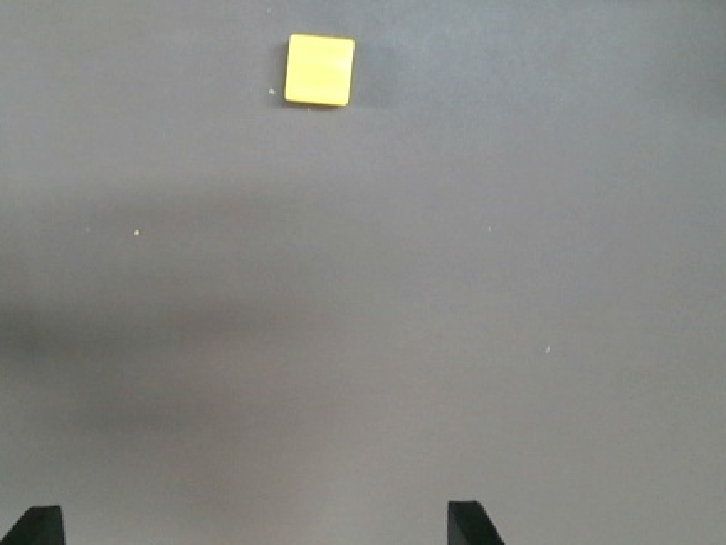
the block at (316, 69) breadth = 5.2 centimetres
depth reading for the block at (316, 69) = 49.8 centimetres
